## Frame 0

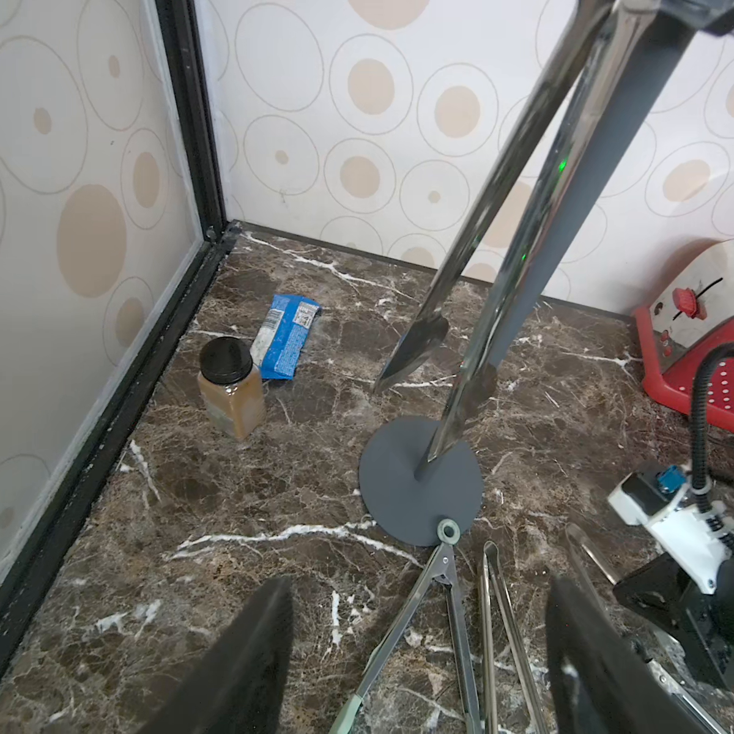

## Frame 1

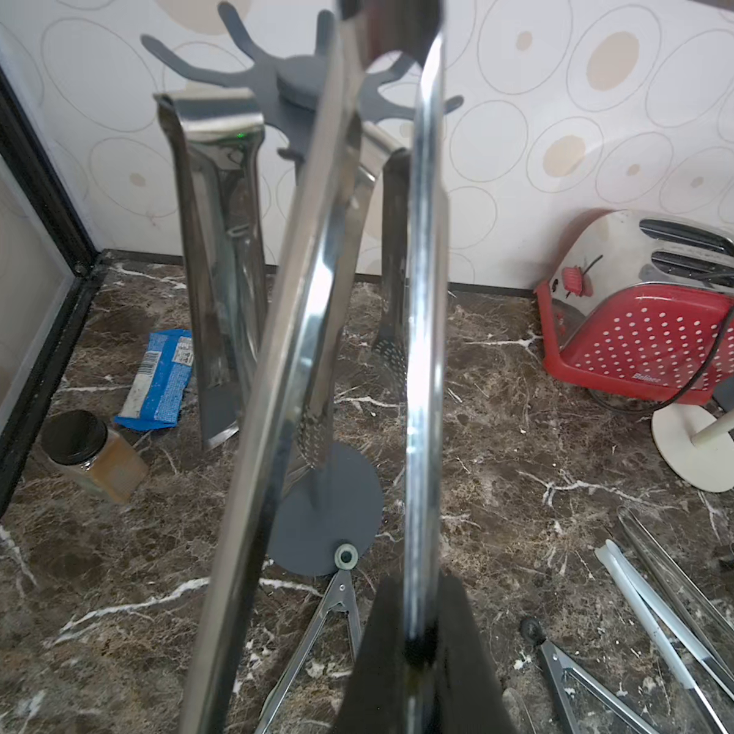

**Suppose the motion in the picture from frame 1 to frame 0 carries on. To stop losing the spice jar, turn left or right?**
right

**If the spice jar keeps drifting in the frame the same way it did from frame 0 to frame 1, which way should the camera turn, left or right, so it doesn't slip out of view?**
left

